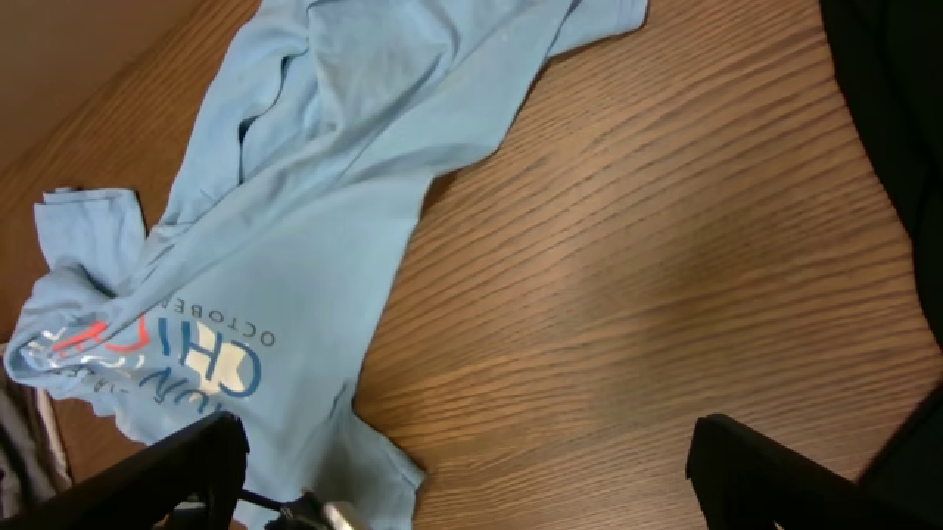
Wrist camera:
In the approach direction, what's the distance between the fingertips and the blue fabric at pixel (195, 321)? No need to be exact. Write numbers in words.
Thirty-two centimetres
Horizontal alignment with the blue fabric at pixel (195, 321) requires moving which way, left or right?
Left
